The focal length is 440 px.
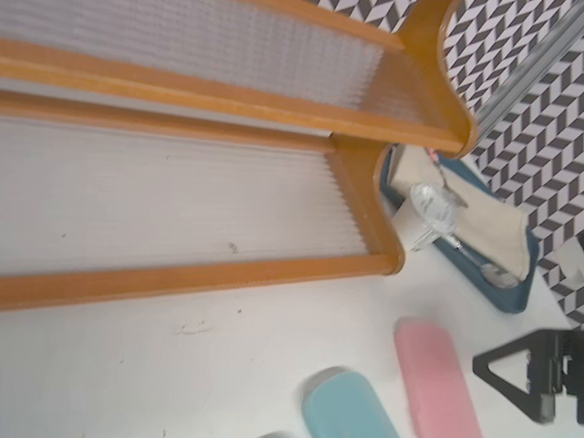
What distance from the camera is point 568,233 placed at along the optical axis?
765 mm

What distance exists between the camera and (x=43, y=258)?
0.323 meters

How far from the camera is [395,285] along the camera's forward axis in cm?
51.7

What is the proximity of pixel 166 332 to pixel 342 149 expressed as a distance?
316mm

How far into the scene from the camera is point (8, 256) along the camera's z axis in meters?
0.312

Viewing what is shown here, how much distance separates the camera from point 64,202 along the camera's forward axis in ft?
1.173

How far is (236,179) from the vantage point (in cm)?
47.0

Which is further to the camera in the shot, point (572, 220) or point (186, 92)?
point (572, 220)

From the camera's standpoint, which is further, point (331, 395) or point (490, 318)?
point (490, 318)

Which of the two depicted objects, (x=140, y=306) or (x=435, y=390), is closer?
(x=140, y=306)

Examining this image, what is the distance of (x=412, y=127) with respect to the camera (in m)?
0.397

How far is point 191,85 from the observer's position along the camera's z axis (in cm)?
27.5

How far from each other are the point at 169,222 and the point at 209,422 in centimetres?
16.7

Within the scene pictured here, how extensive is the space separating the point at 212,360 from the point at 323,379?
0.109 metres

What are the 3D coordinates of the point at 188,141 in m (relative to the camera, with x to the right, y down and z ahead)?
(-0.104, -0.070, 0.463)

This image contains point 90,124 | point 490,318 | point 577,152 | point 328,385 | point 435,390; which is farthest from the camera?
point 577,152

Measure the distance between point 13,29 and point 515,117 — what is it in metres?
0.818

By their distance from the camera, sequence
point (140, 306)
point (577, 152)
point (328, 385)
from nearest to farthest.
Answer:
point (140, 306), point (328, 385), point (577, 152)

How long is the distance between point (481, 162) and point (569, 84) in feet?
0.597

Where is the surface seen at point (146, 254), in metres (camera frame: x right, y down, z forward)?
(-0.120, 0.030, 0.365)

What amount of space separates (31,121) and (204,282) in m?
0.195

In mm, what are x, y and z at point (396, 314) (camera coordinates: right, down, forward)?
(120, 104, 492)

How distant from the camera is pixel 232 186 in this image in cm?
46.1
